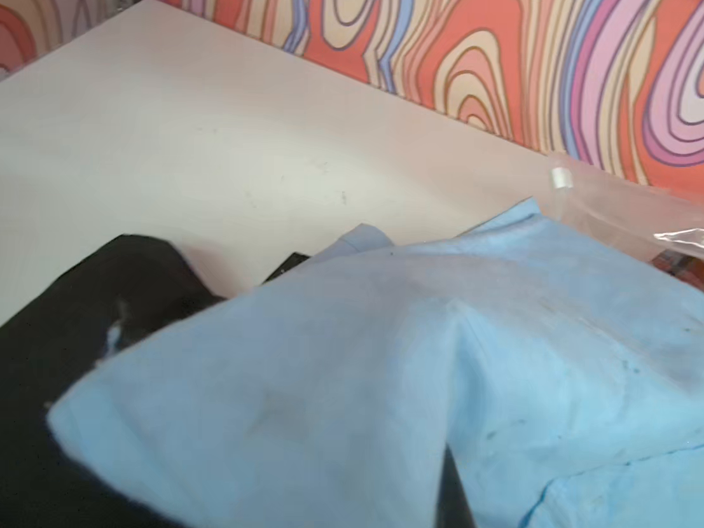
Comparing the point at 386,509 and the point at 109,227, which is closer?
the point at 386,509

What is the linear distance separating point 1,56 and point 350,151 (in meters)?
0.36

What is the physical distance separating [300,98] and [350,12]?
0.451 ft

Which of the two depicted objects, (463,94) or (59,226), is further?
(463,94)

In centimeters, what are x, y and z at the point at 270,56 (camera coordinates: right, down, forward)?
(-10.0, -24.8, 53.8)

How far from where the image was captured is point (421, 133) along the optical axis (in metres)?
0.51

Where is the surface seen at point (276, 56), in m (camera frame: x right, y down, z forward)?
(-0.093, -0.248, 0.540)

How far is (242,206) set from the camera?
378 mm

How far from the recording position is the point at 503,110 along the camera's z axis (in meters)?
0.56

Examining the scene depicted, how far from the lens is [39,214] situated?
333 millimetres

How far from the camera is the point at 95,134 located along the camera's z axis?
0.39 m

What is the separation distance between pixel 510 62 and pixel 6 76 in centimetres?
56.5

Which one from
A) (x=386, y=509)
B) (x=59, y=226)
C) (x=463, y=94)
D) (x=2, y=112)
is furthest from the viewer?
(x=463, y=94)

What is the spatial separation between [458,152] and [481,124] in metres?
0.11

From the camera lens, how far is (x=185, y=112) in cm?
43.6

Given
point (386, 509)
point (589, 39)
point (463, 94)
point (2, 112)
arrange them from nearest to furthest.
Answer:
point (386, 509) → point (2, 112) → point (589, 39) → point (463, 94)

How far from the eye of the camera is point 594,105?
526 mm

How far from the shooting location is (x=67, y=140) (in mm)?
380

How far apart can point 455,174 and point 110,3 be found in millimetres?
483

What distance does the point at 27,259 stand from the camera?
0.31 m

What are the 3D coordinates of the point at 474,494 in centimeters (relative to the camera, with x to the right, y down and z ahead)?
(3.0, 5.1, 10.3)

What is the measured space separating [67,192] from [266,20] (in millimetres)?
344
